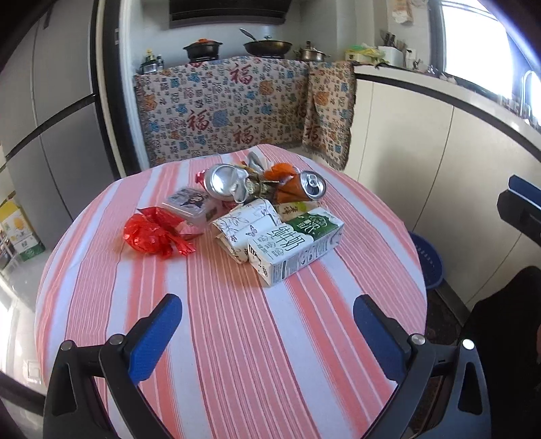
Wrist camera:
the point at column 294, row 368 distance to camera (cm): 17
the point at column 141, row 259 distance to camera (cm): 25
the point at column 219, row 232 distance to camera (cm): 29
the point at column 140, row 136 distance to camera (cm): 83
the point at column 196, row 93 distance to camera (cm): 82
